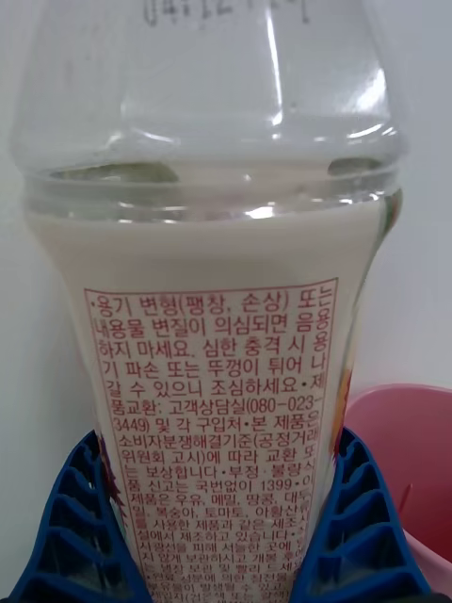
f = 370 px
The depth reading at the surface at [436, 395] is 30 centimeters.
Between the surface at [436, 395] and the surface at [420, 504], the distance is 11 centimeters.
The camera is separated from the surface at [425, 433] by 31 centimeters.
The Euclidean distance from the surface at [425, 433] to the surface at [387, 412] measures 4 centimeters.
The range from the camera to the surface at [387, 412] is 31 centimeters.
